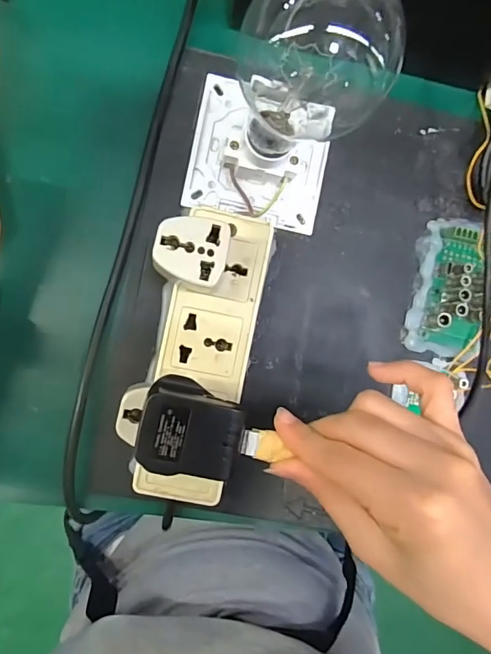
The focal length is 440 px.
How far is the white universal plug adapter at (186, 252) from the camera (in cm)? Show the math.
Edge pixels: (152, 251), (228, 251)
Real size ≈ 4.2 cm
Size in pixels = 228 - 152 = 76 px
Depth = focal length * real size / size in pixels = 440 * 4.2 / 76 = 24.3 cm
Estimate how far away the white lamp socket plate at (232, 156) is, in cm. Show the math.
Edge pixels: (213, 73), (185, 207)
Real size ≈ 8.7 cm
Size in pixels = sqrt((213 - 185)^2 + (207 - 73)^2) = 137 px
Depth = focal length * real size / size in pixels = 440 * 8.7 / 137 = 27.9 cm
